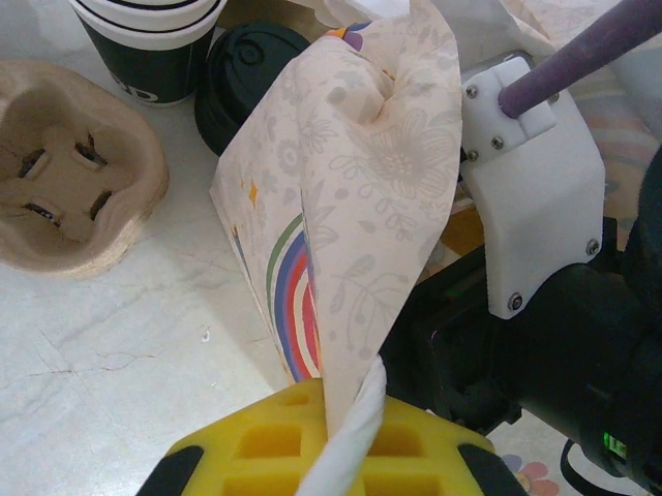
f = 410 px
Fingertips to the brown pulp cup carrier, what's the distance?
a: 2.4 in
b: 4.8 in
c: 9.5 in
c
